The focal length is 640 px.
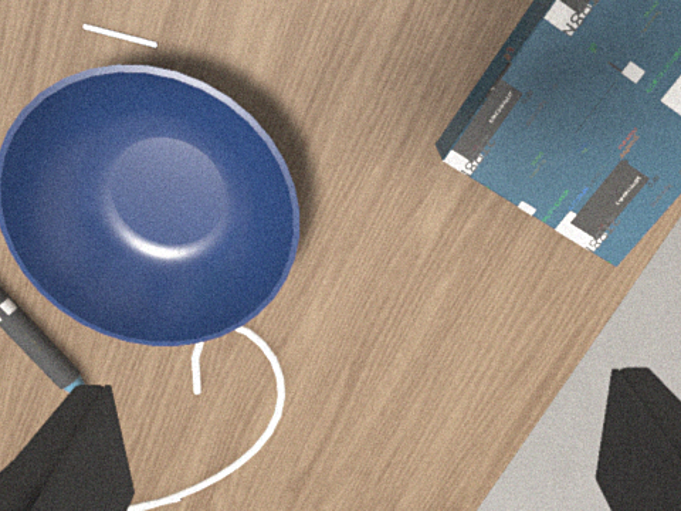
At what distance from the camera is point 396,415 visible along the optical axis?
0.416 m

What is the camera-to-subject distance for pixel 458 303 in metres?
0.380

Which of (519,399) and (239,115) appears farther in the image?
(519,399)

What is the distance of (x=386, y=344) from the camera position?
392 mm

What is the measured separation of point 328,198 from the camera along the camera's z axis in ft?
1.152

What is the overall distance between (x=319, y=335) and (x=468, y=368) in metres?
0.096

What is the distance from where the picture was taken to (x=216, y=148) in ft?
1.098

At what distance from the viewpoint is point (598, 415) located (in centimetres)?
75.2

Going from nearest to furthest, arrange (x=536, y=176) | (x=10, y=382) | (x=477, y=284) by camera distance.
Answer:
1. (x=536, y=176)
2. (x=477, y=284)
3. (x=10, y=382)

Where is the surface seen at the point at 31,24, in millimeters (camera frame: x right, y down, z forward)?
(-150, -112, 313)

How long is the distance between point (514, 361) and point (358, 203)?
5.65 inches

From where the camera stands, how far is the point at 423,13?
0.310m

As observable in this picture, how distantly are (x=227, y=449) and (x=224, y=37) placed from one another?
26.2cm

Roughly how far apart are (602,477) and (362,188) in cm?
25.7

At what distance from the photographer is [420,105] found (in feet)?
1.080

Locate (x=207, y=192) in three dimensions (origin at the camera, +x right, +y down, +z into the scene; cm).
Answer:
(-7.1, -3.4, 34.6)

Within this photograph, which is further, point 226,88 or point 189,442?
point 189,442
